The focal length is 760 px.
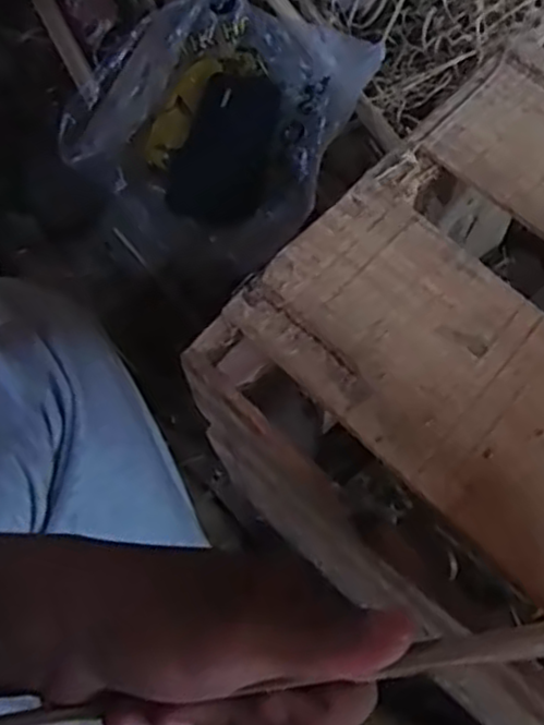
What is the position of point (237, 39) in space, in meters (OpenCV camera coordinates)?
(-0.039, -0.340, 0.764)

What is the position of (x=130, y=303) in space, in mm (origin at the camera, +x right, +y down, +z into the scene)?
(-131, -58, 729)

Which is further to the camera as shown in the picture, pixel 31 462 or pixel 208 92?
pixel 208 92

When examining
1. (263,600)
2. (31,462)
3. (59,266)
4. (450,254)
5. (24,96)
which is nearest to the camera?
(263,600)

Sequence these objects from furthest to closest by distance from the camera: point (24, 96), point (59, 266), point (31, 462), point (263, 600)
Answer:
point (24, 96), point (59, 266), point (31, 462), point (263, 600)

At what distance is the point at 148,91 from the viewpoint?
734mm

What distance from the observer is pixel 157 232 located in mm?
751

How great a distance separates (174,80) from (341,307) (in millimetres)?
523

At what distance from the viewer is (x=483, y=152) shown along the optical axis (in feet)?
1.090

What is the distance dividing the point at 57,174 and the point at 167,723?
58.4 centimetres

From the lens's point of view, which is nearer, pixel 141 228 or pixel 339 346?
pixel 339 346

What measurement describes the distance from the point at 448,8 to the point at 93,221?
0.444m

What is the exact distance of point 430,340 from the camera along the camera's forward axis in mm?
306

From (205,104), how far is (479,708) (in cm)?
57.1

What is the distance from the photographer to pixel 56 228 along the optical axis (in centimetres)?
74.0

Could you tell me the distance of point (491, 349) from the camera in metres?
0.304

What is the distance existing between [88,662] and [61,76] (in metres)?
0.676

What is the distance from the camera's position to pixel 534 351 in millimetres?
303

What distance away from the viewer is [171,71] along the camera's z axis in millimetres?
743

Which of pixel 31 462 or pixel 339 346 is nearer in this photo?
pixel 339 346

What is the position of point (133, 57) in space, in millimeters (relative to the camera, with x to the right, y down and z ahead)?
(-144, -315, 760)

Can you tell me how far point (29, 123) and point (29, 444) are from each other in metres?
0.458

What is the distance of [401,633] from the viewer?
262 millimetres
